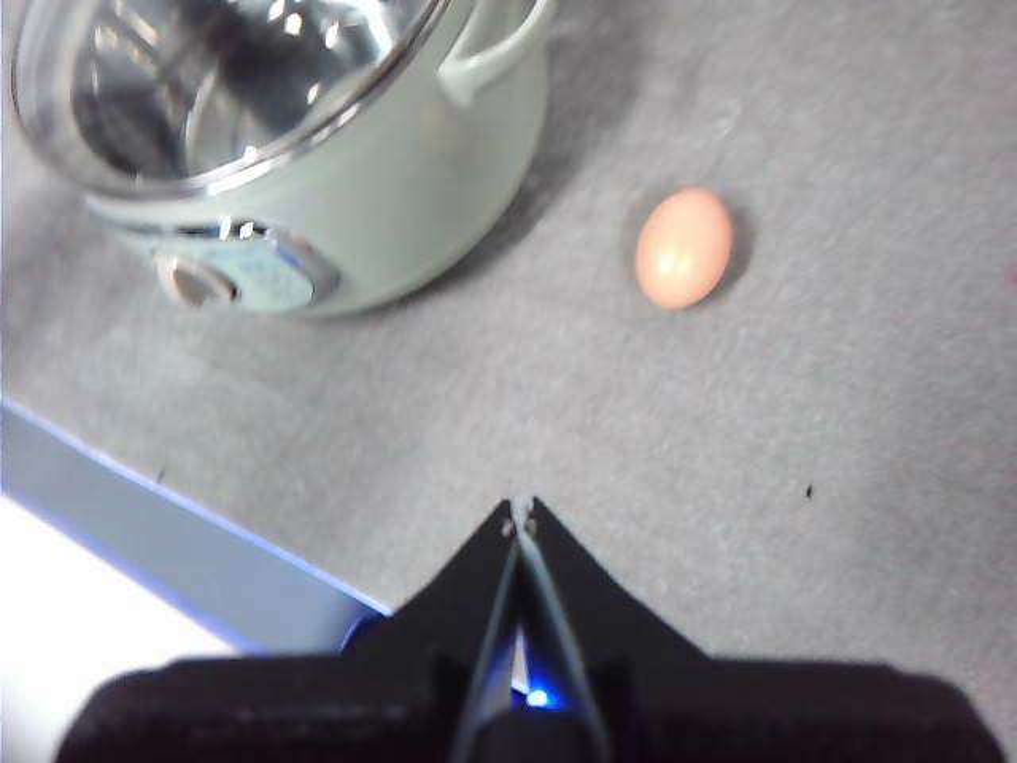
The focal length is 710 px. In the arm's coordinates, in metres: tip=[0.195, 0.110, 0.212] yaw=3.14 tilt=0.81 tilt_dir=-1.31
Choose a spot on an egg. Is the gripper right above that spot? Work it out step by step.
Egg: at (684, 253)
Where the gripper would land: (636, 618)
Error right in the image ~ 0.035 m
Error up in the image ~ 0.156 m
Image right, in the arm's axes = (cos(yaw), sin(yaw)) = (cos(3.14), sin(3.14)) = (-1.000, 0.002)
Image up, in the arm's axes = (-sin(yaw), cos(yaw)) = (-0.002, -1.000)
Move = error right * image right + error up * image up = 0.035 * (-1.000, 0.002) + 0.156 * (-0.002, -1.000) = (-0.035, -0.156) m
Goal = tip + move = (0.195, 0.110) + (-0.035, -0.156) = (0.160, -0.046) m
Length of the move = sqrt((-0.035)**2 + (-0.156)**2) = 0.160 m
Lined up (within 0.02 m)? 0.160 >= 0.02, so no
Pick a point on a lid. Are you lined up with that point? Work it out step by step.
Lid: at (146, 96)
Where the gripper would land: (636, 618)
Error right in the image ~ -0.240 m
Error up in the image ~ 0.265 m
Image right, in the arm's axes = (cos(yaw), sin(yaw)) = (cos(3.14), sin(3.14)) = (-1.000, 0.002)
Image up, in the arm's axes = (-sin(yaw), cos(yaw)) = (-0.002, -1.000)
Move = error right * image right + error up * image up = -0.240 * (-1.000, 0.002) + 0.265 * (-0.002, -1.000) = (0.239, -0.265) m
Goal = tip + move = (0.195, 0.110) + (0.239, -0.265) = (0.434, -0.155) m
Length of the move = sqrt(0.239**2 + (-0.265)**2) = 0.357 m
Lined up (within 0.02 m)? 0.357 >= 0.02, so no
